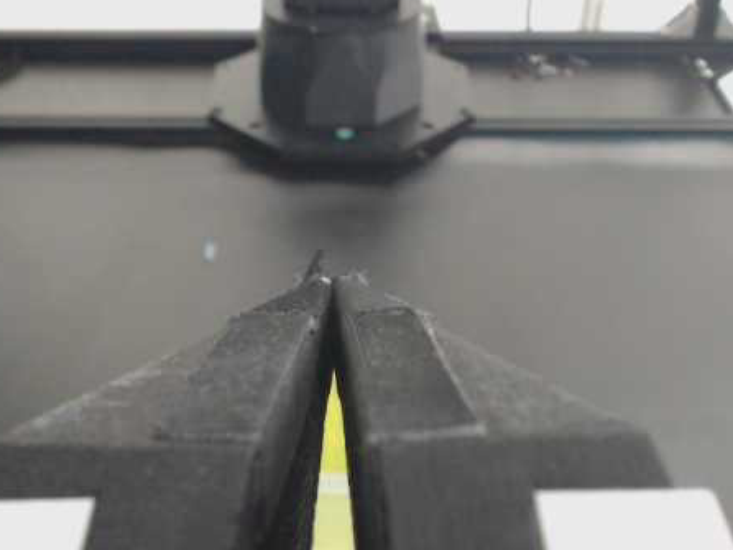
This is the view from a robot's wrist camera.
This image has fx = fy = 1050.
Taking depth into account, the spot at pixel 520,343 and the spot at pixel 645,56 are 47.8 cm apart.
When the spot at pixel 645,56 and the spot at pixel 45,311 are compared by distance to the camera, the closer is the spot at pixel 45,311.
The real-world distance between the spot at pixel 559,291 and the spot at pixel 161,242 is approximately 25.5 cm.
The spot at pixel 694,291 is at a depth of 63.5 cm.
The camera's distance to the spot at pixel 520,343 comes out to 58.4 cm.
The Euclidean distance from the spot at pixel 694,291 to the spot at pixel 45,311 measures 38.6 cm.
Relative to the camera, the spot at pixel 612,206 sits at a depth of 72.8 cm.
